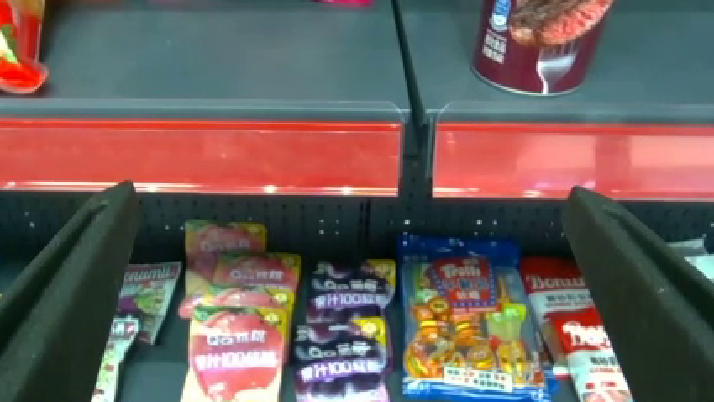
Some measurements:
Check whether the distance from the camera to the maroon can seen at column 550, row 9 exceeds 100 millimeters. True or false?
true

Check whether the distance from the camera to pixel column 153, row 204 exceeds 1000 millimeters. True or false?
false

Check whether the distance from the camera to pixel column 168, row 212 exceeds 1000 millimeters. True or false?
false

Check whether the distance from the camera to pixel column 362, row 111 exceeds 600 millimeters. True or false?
false

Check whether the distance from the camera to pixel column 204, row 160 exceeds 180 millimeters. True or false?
true

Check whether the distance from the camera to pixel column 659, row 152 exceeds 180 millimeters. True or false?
true

